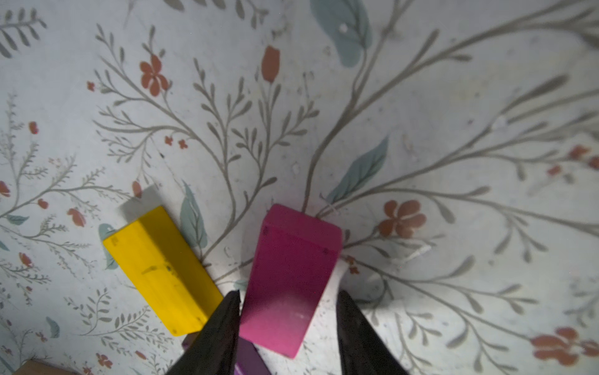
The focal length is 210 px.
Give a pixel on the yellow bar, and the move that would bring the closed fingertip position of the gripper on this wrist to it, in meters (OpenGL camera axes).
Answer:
(158,269), offset (-0.060, 0.014, 0.000)

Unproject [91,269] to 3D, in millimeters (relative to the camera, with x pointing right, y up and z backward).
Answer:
(-126, -51, -134)

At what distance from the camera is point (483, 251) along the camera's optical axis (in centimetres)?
7.4

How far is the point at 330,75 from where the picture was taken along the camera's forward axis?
67 mm

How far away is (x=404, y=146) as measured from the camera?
0.226ft

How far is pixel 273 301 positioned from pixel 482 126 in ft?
0.294

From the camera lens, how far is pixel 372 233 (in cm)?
8.1

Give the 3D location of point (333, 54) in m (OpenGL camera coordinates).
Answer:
(0.014, 0.037, -0.065)

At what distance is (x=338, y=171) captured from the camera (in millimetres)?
77

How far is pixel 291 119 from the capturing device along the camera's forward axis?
0.244ft

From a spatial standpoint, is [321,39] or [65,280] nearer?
[321,39]

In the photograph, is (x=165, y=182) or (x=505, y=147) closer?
(x=505, y=147)

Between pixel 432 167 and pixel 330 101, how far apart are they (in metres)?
0.039

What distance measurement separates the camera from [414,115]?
65 millimetres

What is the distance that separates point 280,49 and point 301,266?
0.069 meters

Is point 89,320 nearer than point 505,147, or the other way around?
point 505,147

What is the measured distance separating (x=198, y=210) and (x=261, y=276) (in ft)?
0.138

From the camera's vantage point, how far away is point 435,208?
0.073 m
